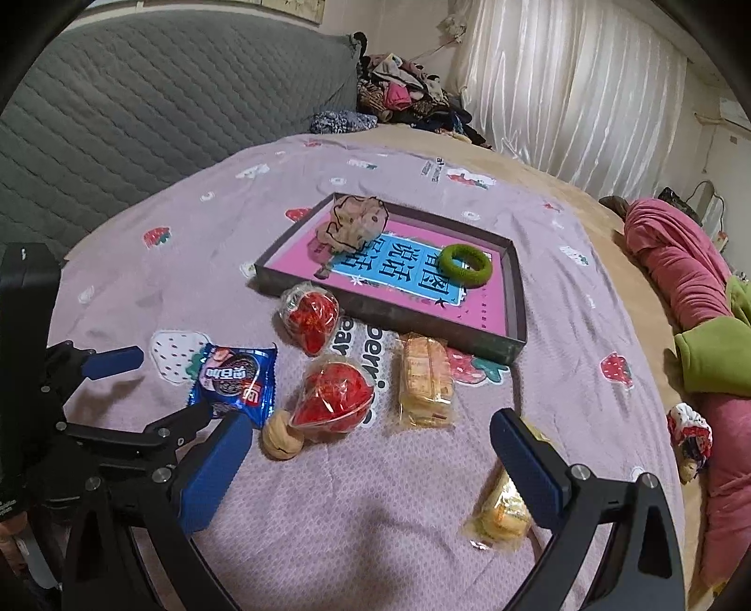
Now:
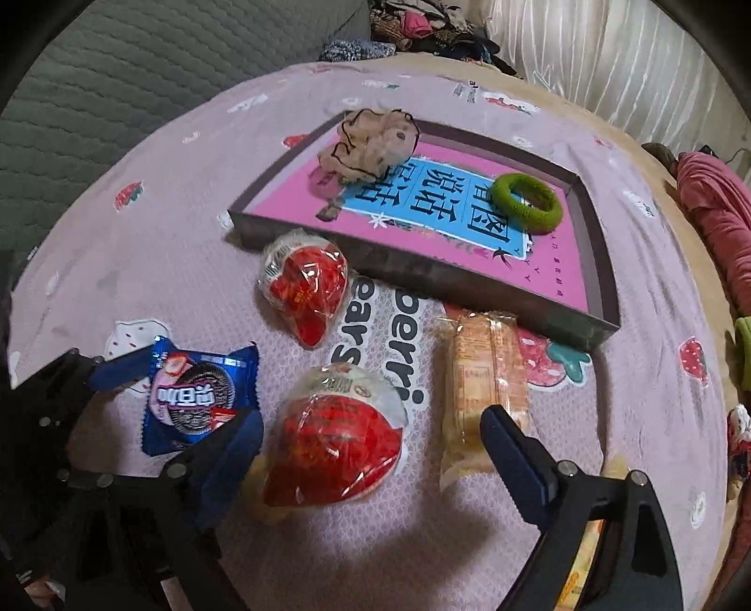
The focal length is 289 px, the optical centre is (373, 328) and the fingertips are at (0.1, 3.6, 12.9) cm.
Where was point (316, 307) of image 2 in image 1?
[319, 328]
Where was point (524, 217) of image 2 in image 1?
[460, 276]
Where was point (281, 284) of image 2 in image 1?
[297, 313]
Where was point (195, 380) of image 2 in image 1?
[234, 364]
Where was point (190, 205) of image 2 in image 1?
[214, 254]
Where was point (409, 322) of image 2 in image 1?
[376, 344]
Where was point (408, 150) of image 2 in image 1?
[379, 229]
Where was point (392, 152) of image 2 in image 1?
[368, 231]
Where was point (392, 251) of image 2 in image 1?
[365, 300]
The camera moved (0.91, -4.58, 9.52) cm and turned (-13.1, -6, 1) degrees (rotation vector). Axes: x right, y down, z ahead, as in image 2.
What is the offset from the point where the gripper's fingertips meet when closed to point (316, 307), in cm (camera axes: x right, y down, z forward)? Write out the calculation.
Match in image 1: (319, 328)
Lens distortion: small
Without the rotation = (319, 328) rotated by (13.1, 6, -1) degrees = (348, 262)
Shift in y = 262 - 307 = -45 px
Pixels from centre = 262 - 328 = -66 px
Depth = (focal length * move down - pixels from centre * move ahead) / shift = (289 * (-4.58) - (-66) * 9.52) / (-45) = (-1323.62 - (-628.32)) / (-45) = -695.3 / (-45) = 15.5 cm
Right of the camera = (x - centre x) * depth / focal length = (316 - 373) * 15.5 / 289 = -3.1 cm
Down from the camera = (y - centre y) * depth / focal length = (307 - 328) * 15.5 / 289 = -1.1 cm
Offset = (right, down, depth) - fingertips = (-3.1, -1.1, 15.5) - (0.1, 3.6, 12.9) = (-3.2, -4.7, 2.6) cm
Is that point where the fingertips would close? no
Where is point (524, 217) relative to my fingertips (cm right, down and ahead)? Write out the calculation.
Match in image 1: (460, 276)
Lens distortion: too large to triangulate
Estimated depth ≈ 21.6 cm
Right of the camera ≈ 13.3 cm
Down from the camera ≈ -9.8 cm
Offset = (right, down, depth) - fingertips = (13.3, -9.8, 21.6) - (0.1, 3.6, 12.9) = (13.2, -13.4, 8.7) cm
Is that point where the fingertips would close? no
